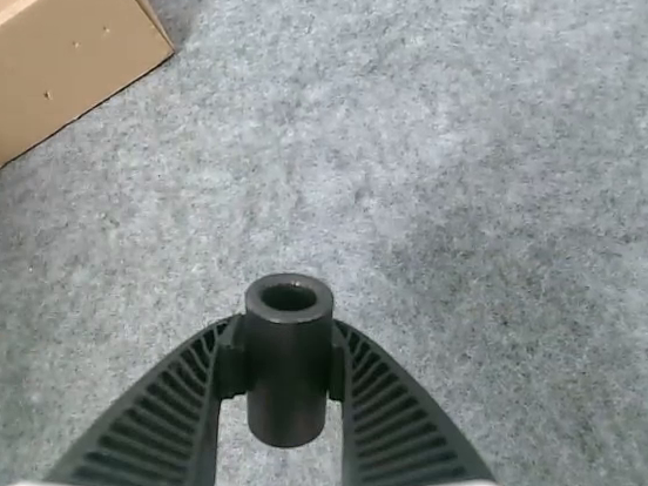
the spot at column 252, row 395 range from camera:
12.4 centimetres.
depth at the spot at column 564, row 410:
19.1 centimetres.
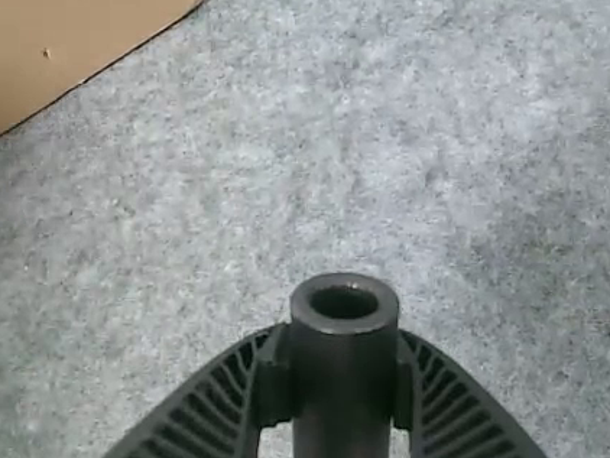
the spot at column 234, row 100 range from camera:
27.8 centimetres.
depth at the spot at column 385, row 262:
23.0 centimetres.
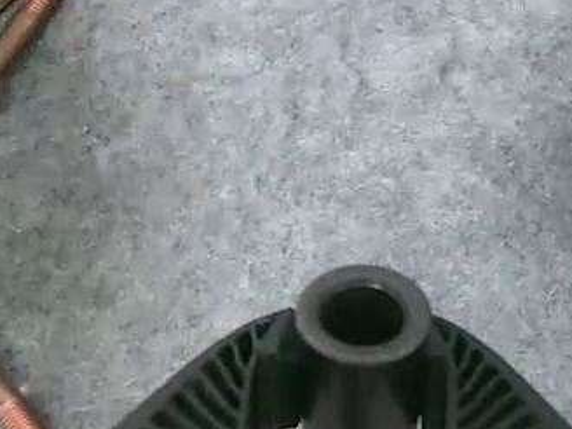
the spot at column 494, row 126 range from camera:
23.2 centimetres.
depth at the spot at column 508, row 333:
21.9 centimetres.
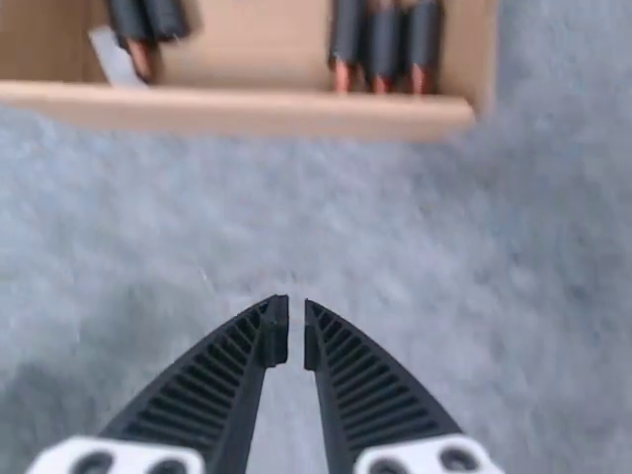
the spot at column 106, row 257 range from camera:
24.2 centimetres.
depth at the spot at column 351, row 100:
16.4 centimetres.
